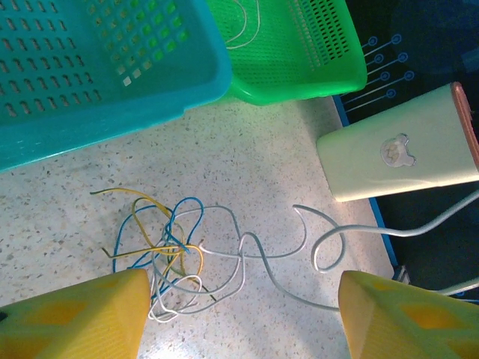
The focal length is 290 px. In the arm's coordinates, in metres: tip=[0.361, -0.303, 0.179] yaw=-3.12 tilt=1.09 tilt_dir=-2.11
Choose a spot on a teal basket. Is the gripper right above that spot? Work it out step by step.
Teal basket: at (95, 70)
Spot straight below the gripper: (76, 289)
Error right in the image: about -0.024 m (as if seen from straight overhead; perspective puts the point's pixel right of the landing spot)
Error up in the image: about 0.170 m
Image right, in the arm's axes = (cos(yaw), sin(yaw)) = (cos(-3.12), sin(-3.12)) = (-1.000, -0.022)
Image up, in the arm's axes = (-sin(yaw), cos(yaw)) = (0.022, -1.000)
Move = error right * image right + error up * image up = -0.024 * (-1.000, -0.022) + 0.170 * (0.022, -1.000) = (0.028, -0.169) m
Target = tip + move = (0.361, -0.303) + (0.028, -0.169) = (0.389, -0.472) m
Length of the move = sqrt(0.028^2 + (-0.169)^2) = 0.171 m
Lined up (within 0.02 m)? 0.171 >= 0.02, so no
